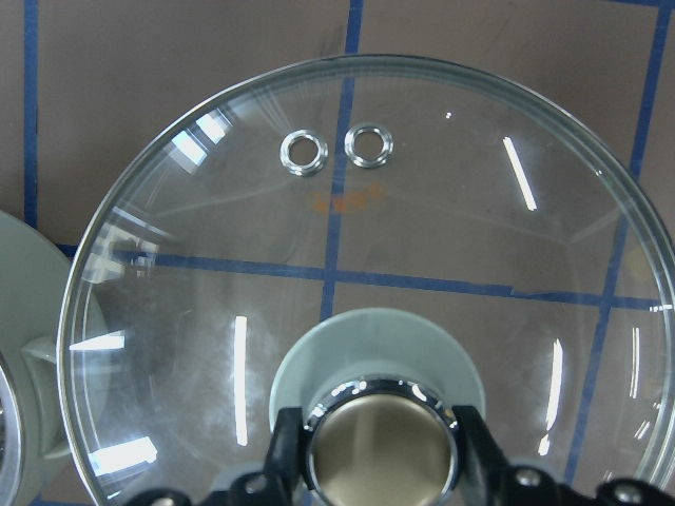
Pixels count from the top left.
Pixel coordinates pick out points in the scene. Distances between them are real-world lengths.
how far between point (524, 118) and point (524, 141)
0.012 meters
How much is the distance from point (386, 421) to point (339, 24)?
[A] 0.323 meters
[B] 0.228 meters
[A] 0.323 meters
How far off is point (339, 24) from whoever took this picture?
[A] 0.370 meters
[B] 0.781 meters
[A] 0.370 meters
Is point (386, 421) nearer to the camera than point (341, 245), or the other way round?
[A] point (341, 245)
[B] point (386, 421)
[B] point (386, 421)
